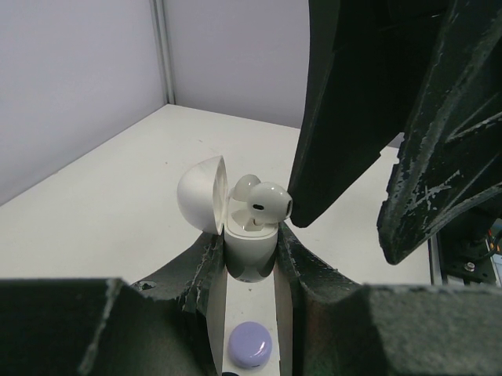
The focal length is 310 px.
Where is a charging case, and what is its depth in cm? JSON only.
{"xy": [209, 207], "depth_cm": 10.8}
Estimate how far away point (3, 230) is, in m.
0.48
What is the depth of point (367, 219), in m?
0.54
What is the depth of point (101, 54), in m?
0.68
